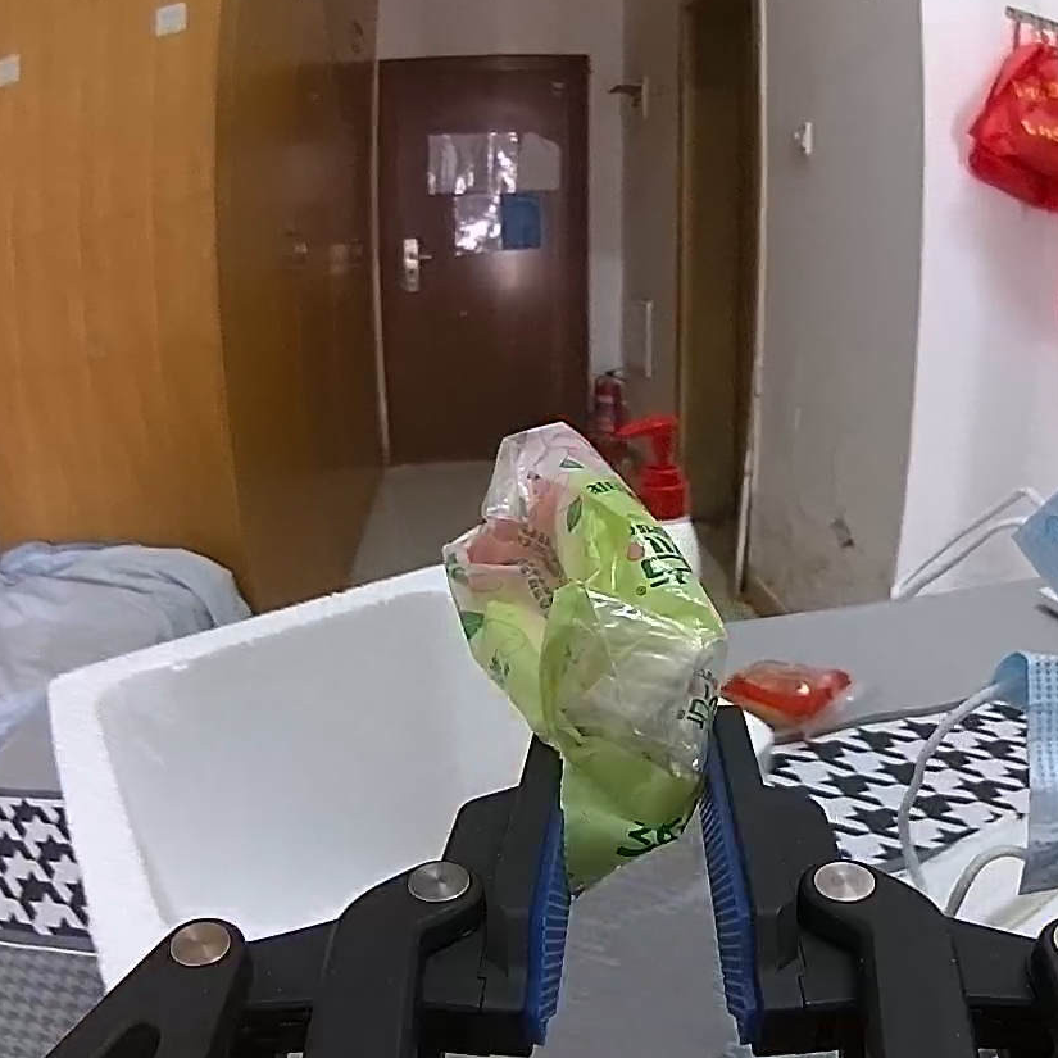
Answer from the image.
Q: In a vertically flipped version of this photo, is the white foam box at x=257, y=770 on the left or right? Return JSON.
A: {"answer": "left"}
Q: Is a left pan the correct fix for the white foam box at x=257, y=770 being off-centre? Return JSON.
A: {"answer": "yes"}
